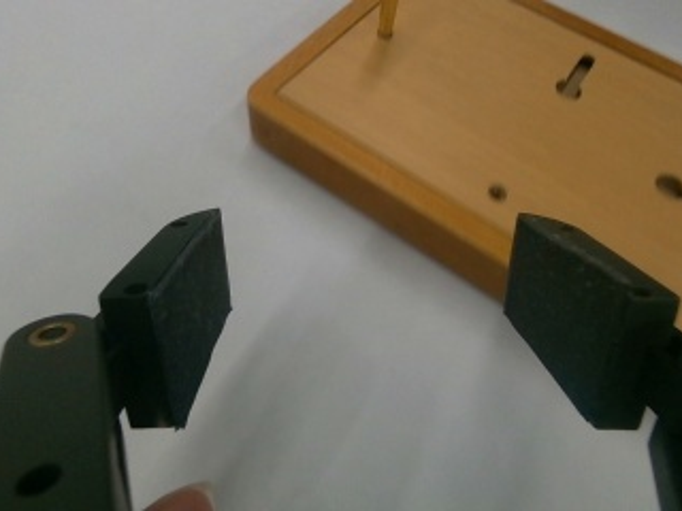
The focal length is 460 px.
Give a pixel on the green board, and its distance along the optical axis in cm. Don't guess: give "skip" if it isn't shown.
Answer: skip
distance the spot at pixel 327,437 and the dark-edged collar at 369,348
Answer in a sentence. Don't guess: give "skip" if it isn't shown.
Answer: skip
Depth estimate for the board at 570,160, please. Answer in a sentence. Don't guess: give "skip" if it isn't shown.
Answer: Measured from the camera, the board at 570,160 is 15.1 centimetres away.
